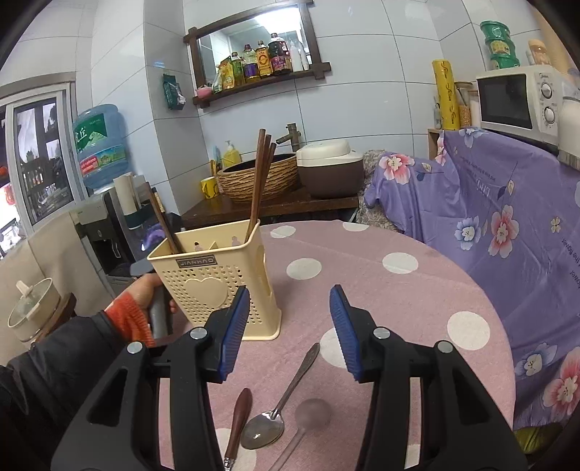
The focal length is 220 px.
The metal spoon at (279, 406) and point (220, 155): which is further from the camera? point (220, 155)
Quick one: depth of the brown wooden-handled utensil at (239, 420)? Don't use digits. seventeen centimetres
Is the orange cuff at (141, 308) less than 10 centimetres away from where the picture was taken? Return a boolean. false
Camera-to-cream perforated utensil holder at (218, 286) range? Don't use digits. twenty-four centimetres
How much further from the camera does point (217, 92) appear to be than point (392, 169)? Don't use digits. twenty-eight centimetres
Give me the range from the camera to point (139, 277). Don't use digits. twenty-nine centimetres
